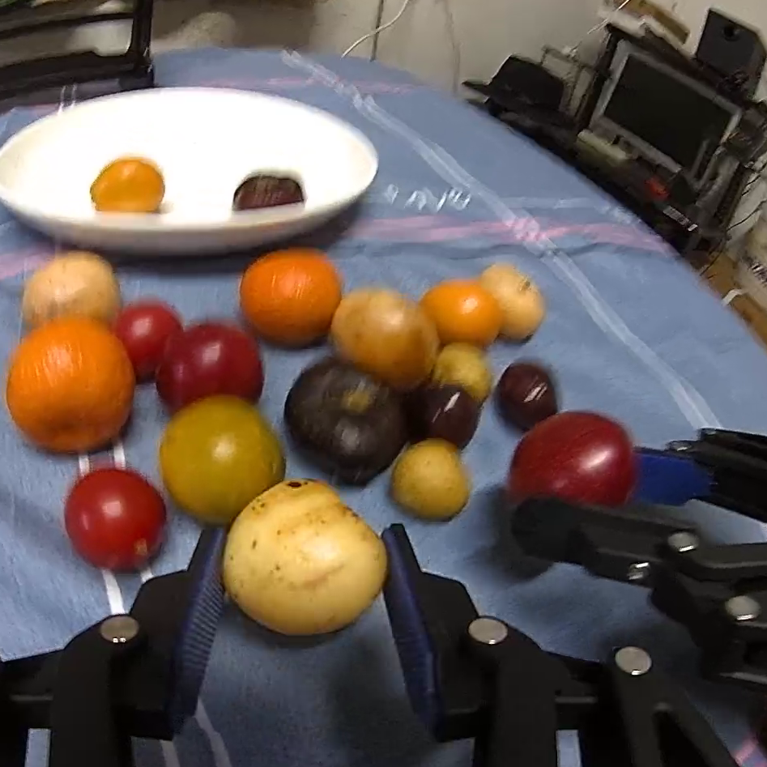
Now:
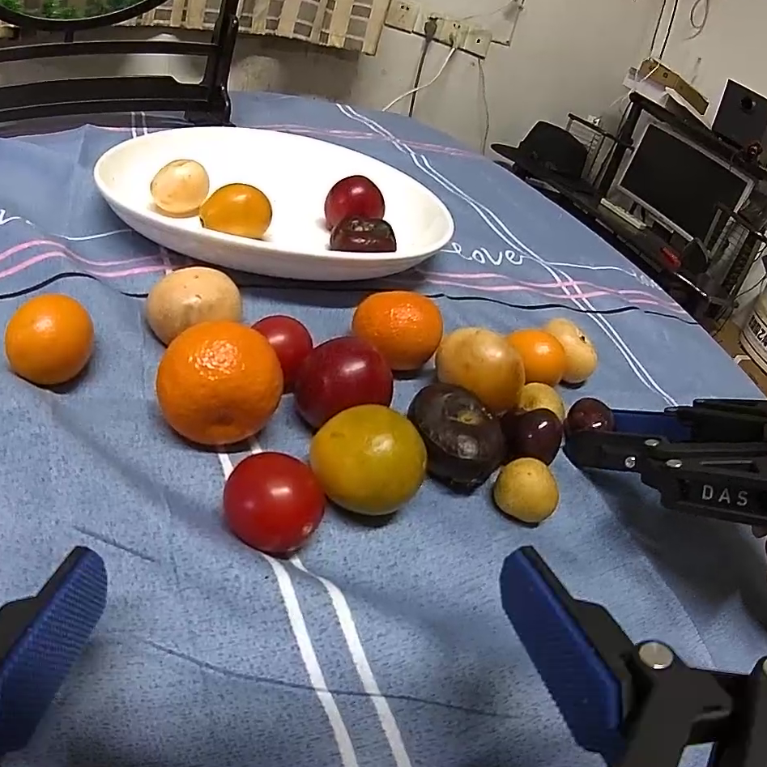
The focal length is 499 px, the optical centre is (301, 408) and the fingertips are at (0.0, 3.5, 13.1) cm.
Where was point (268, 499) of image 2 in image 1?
[100, 515]
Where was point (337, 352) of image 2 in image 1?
[195, 339]
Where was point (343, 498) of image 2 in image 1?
[187, 507]
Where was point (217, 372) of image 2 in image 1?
[46, 381]
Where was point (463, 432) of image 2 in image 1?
[343, 419]
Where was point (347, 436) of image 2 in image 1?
[180, 440]
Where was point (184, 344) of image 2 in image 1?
[22, 353]
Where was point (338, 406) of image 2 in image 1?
[192, 400]
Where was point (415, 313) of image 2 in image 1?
[302, 279]
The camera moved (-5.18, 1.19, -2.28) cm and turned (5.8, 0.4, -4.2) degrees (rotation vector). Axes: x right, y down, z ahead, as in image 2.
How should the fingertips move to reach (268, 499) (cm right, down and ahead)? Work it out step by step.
Same point in image 1: (100, 515)
Lens distortion: too large to triangulate
Depth ≈ 14.8 cm
Right of the camera = (x - centre x) × depth / focal length = (268 - 301) × 14.8 / 499 = -1.0 cm
Down from the camera = (y - centre y) × depth / focal length = (499 - 408) × 14.8 / 499 = 2.7 cm
Offset = (right, down, depth) - fingertips = (-1.0, 2.7, 14.8) - (0.0, 3.5, 13.1) = (-1.0, -0.8, 1.7) cm
Between the fingers? no
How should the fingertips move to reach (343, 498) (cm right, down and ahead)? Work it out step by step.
Same point in image 1: (187, 507)
Lens distortion: small
Without the rotation = (187, 507) rotated by (-5.8, -0.4, 4.2) degrees = (171, 552)
Disparity in x = 171 - 343 = -172 px
Pixels from centre = 171 - 301 = -130 px
Depth = (focal length × move right - pixels from centre × move ahead) / disparity = (499 × (-5.18) - (-130) × (-2.28)) / (-172) = (-2584.82 - 296.4) / (-172) = -2881.22 / (-172) = 16.8 cm
Right of the camera = (x - centre x) × depth / focal length = (343 - 301) × 16.8 / 499 = 1.4 cm
Down from the camera = (y - centre y) × depth / focal length = (498 - 408) × 16.8 / 499 = 3.0 cm
Offset = (right, down, depth) - fingertips = (1.4, 3.0, 16.8) - (0.0, 3.5, 13.1) = (1.4, -0.5, 3.7) cm
Between the fingers? no
